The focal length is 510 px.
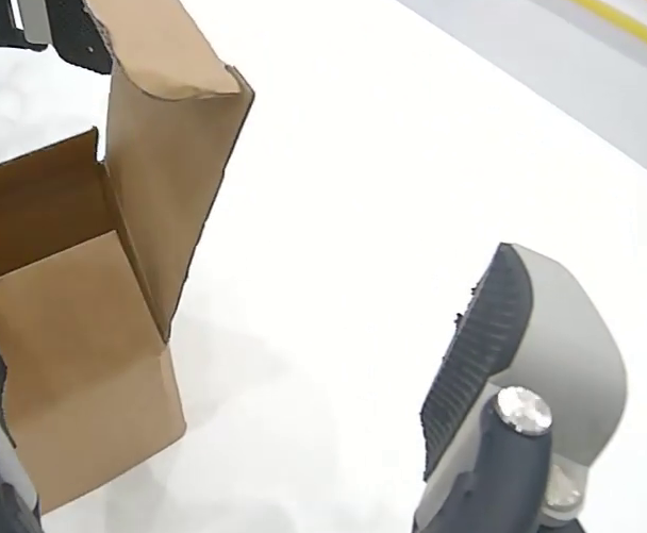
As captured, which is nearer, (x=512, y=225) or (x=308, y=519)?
(x=308, y=519)

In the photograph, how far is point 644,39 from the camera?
1727 millimetres

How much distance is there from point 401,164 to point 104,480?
23.8 cm

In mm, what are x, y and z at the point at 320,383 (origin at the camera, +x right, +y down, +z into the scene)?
(-5, 54, 240)

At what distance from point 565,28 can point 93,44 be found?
6.115 ft

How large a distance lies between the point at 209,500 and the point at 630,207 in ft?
0.964

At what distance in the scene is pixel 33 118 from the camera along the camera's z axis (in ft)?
1.013

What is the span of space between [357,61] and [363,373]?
25.1cm

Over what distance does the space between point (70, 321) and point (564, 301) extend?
4.62 inches

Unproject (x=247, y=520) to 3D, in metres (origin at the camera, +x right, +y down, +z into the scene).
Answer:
(-0.032, 0.099, 0.203)

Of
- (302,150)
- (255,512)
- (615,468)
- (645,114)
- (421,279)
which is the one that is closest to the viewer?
(255,512)

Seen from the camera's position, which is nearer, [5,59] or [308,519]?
[308,519]

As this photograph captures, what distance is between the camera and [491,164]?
0.341m

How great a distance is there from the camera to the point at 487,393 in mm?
87

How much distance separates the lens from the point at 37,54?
0.347m

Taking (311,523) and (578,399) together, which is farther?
(311,523)

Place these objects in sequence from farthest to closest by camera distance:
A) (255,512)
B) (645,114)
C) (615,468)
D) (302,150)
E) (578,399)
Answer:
(645,114) → (302,150) → (615,468) → (255,512) → (578,399)

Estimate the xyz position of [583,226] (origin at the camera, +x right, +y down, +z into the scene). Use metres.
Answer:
(0.148, -0.022, 0.320)

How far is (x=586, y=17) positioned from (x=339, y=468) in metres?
1.986

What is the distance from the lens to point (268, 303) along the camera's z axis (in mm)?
258

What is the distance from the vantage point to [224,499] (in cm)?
20.6

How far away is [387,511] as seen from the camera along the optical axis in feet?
0.703

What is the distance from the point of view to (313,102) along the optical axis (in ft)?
1.160
